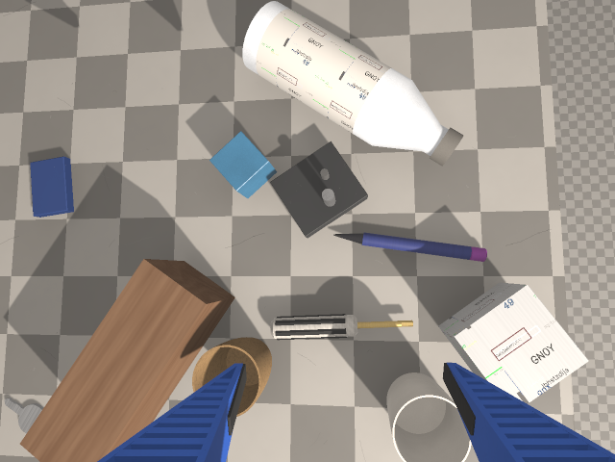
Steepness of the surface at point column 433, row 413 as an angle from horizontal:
0°
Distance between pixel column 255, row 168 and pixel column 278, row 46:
0.103 meters
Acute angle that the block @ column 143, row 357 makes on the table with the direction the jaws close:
56°
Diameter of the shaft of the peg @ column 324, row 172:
0.007 meters
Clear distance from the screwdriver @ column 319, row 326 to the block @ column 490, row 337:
0.023 meters
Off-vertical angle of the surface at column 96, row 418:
90°
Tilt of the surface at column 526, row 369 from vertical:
90°
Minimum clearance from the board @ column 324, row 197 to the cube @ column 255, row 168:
0.008 meters
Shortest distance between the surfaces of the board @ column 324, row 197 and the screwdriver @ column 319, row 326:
0.070 meters
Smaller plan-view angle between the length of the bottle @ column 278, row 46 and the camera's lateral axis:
35°
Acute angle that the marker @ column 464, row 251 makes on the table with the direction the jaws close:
9°
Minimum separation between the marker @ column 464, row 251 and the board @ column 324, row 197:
0.011 meters
